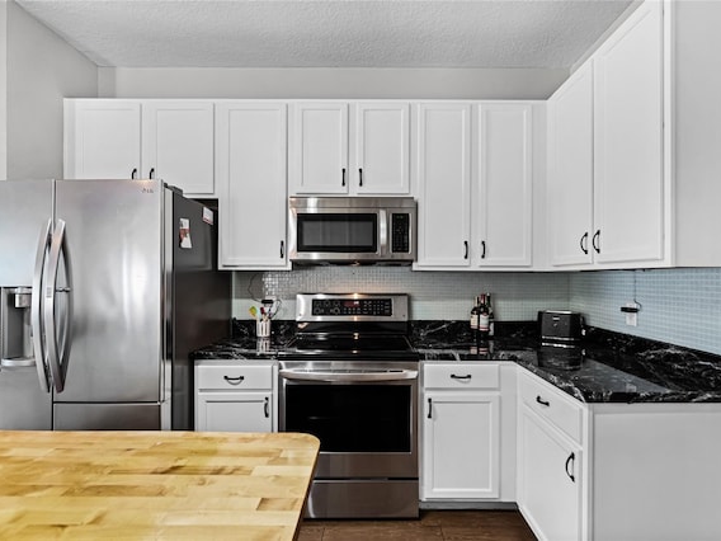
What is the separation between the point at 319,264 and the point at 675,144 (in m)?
2.03

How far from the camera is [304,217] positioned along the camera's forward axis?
10.00ft

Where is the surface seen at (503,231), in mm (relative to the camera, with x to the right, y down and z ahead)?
(830, -225, 3064)

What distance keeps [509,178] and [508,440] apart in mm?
1450

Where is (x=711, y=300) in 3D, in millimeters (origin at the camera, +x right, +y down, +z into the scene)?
(1343, 114, 2018)

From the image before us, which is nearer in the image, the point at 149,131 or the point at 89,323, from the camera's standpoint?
the point at 89,323

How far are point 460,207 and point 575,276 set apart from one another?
0.92 m

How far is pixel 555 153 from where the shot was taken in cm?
288

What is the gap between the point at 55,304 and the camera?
7.48 feet

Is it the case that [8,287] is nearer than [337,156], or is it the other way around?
[8,287]

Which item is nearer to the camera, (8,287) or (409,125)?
(8,287)

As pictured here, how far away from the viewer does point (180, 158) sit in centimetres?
307

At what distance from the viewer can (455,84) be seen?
3422mm

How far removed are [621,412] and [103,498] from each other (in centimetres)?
161

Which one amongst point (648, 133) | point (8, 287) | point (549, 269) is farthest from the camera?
point (549, 269)

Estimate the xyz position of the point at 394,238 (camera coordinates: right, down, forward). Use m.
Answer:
(0.19, -0.19, 3.04)

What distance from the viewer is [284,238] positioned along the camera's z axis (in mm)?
3070

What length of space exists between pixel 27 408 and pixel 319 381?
132 centimetres

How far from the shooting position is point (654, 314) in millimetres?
2404

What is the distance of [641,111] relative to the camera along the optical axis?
1.90 metres

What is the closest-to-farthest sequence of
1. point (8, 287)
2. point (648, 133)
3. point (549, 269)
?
1. point (648, 133)
2. point (8, 287)
3. point (549, 269)

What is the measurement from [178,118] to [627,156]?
2372 mm

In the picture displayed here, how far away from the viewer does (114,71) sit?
11.3ft
